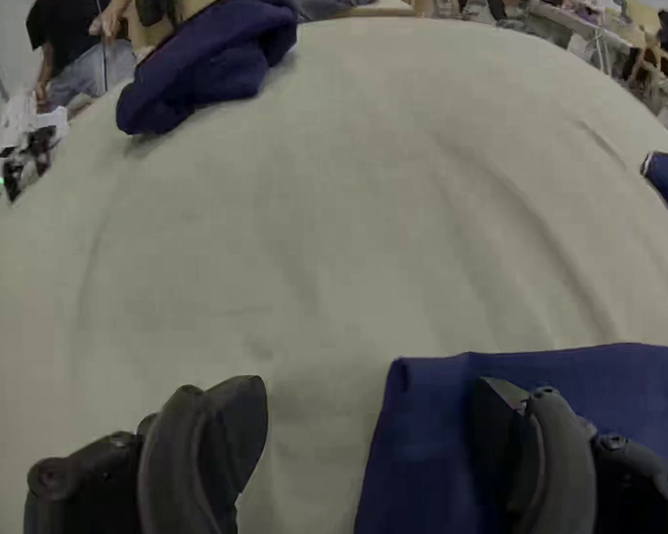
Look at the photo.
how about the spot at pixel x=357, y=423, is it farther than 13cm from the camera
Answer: No
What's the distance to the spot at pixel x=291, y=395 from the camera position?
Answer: 10.9cm
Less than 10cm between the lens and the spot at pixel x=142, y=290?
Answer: No
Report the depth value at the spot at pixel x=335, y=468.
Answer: 9.3cm
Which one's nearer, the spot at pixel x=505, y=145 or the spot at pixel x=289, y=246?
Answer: The spot at pixel x=289, y=246
